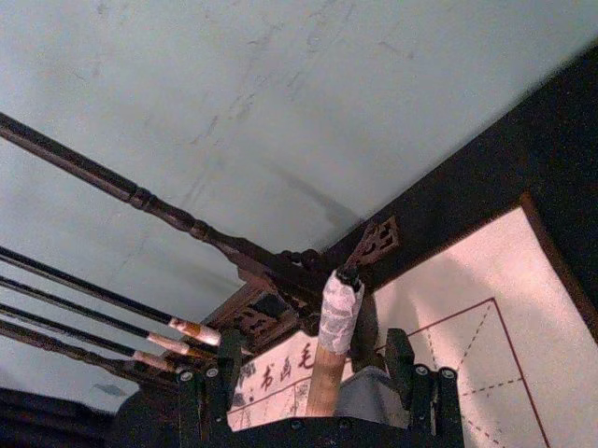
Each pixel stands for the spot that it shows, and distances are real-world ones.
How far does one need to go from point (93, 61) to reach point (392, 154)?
0.856 ft

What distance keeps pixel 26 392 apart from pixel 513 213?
1.064 metres

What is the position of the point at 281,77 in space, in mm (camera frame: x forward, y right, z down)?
(291, -12, -116)

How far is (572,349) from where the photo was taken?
0.182 m

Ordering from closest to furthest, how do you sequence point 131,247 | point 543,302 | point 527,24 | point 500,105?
point 543,302
point 527,24
point 500,105
point 131,247

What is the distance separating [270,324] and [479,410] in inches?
6.69

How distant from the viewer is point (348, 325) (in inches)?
5.53

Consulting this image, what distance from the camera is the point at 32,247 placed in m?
0.462

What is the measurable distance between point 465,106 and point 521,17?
70 millimetres

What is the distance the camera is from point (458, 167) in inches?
12.31

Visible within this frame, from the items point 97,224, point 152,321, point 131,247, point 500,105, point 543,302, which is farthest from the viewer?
point 152,321

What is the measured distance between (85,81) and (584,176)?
0.366 m

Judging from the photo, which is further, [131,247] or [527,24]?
[131,247]

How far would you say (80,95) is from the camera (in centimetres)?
30.7

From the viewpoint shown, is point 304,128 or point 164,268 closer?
point 304,128

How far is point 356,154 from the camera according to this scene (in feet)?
1.117

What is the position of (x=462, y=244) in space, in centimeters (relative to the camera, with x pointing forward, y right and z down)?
(26.6, 12.0, 1.4)

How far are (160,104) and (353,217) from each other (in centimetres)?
22.0

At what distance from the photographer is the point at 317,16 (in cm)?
25.8

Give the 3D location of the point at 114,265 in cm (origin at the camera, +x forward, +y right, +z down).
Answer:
(48.3, -24.1, 5.5)

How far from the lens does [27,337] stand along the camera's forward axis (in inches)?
14.04

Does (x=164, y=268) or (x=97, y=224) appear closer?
(x=97, y=224)

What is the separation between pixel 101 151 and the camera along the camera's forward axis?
349 mm
